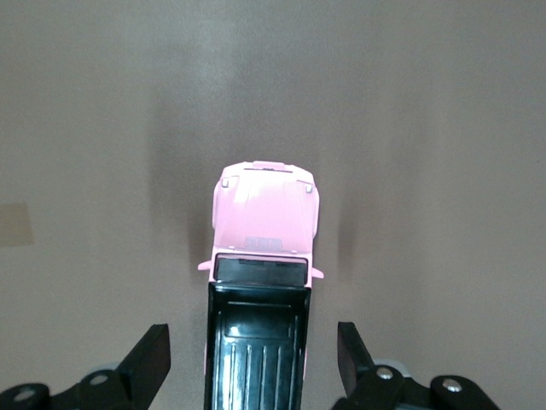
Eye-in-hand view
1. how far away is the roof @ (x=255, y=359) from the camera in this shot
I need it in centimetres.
approx. 14.3 centimeters
